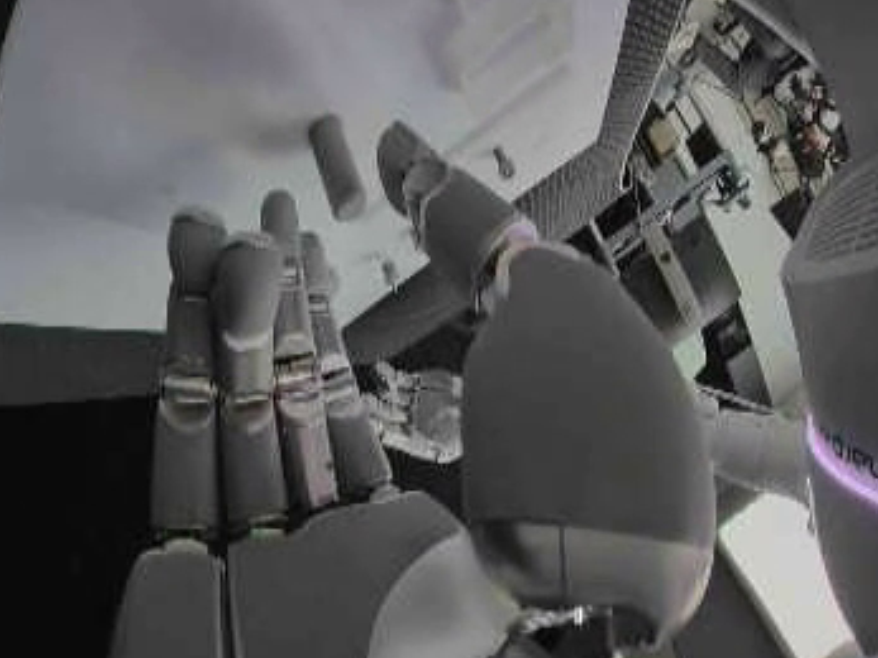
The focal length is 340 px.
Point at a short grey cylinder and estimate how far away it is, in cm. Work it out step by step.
Position in the image: (340, 175)
Edges: (321, 119), (354, 218)
Apparent size = √((354 - 321)² + (218 - 119)²) = 104 px
Real size ≈ 4.2 cm
Depth = focal length × real size / apparent size = 340 × 4.2 / 104 = 13.7 cm
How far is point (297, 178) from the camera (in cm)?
17.0
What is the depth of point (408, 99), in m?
0.169
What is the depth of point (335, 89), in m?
0.138
